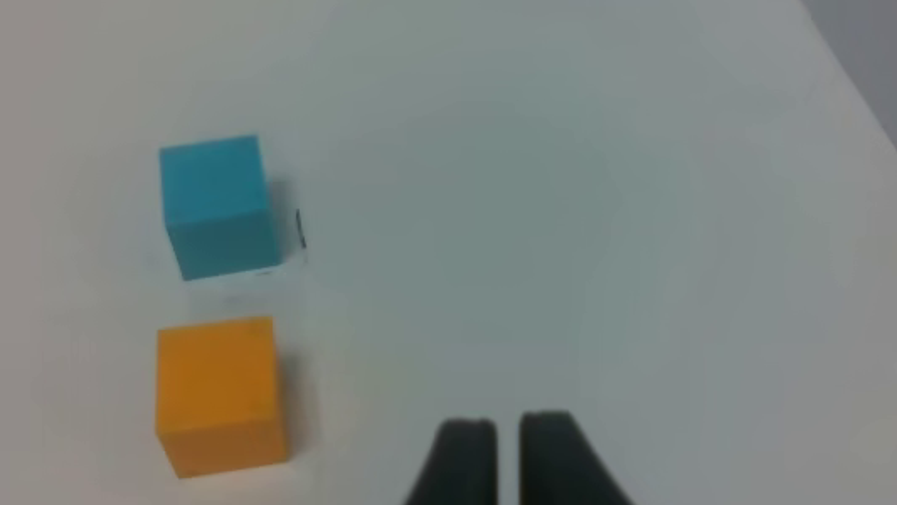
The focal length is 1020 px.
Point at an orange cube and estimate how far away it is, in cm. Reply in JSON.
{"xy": [219, 419], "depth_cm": 34.9}
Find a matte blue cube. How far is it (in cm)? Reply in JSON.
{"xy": [216, 199], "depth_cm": 40.4}
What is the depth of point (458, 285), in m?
0.431
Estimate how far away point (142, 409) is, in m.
0.391
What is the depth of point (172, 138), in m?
0.480
